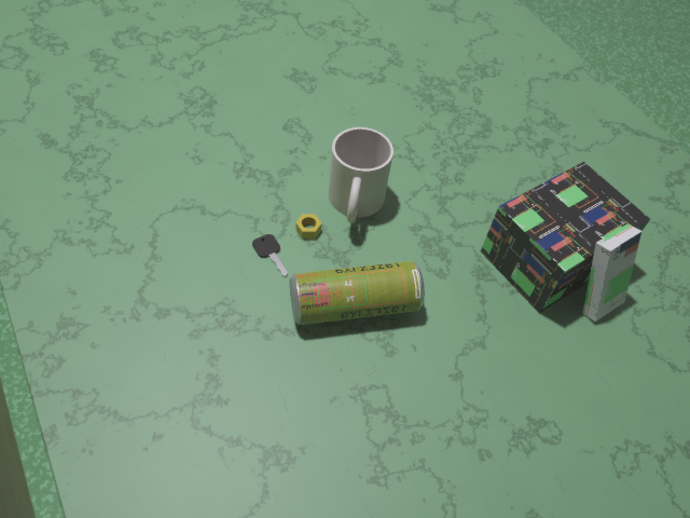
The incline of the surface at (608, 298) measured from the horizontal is 73 degrees.
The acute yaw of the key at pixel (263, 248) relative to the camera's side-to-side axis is 59 degrees.
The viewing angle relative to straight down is 36 degrees.
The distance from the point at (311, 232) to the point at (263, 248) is 5.7 cm.
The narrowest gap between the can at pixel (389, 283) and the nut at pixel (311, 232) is 6.9 cm.
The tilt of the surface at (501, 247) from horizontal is 90 degrees.
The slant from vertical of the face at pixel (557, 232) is 90 degrees.
